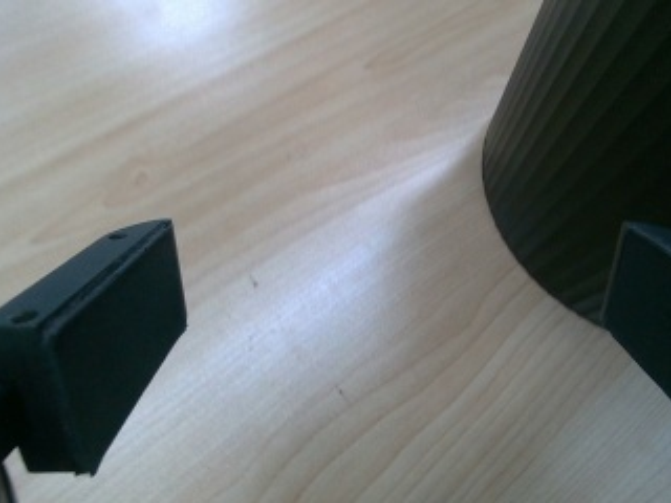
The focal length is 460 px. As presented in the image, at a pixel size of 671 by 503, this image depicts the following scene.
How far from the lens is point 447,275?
24.5cm

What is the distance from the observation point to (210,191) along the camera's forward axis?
0.859ft

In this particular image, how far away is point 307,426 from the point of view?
0.215 m

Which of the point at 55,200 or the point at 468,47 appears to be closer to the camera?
the point at 55,200

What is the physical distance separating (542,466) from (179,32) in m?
0.334

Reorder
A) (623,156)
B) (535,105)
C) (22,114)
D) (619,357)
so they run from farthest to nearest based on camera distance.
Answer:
1. (22,114)
2. (619,357)
3. (535,105)
4. (623,156)

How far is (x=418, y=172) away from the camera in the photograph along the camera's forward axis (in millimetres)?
270

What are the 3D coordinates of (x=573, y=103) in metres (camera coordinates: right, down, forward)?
(0.092, -0.057, 0.169)

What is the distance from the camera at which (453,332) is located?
0.765 feet

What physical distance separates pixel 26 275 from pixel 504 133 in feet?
0.840

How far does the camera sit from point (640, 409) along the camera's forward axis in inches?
8.63

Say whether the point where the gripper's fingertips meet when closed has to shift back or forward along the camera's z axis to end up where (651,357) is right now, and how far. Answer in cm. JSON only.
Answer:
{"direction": "back", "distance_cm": 3.1}

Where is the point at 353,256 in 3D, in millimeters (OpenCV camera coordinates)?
(10, 3, 248)

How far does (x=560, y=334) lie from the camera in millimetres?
233

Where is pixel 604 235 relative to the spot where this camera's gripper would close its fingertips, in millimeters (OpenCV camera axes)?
(100, -2, 75)

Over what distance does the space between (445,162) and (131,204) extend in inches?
7.16

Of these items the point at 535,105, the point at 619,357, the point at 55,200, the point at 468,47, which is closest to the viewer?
the point at 535,105

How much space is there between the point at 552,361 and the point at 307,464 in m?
0.133

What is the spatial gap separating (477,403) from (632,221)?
111 millimetres

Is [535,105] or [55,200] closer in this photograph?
[535,105]

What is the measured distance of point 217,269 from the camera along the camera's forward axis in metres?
0.244

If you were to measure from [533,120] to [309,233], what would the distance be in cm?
12.7

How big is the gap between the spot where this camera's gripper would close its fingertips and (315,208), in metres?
0.155

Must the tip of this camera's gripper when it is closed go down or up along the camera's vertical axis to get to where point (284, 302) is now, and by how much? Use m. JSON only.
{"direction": "down", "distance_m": 0.031}

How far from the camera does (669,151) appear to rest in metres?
0.137

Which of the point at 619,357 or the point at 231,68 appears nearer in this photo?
the point at 619,357

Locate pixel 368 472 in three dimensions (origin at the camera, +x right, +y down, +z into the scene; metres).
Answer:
(0.015, 0.102, 0.208)
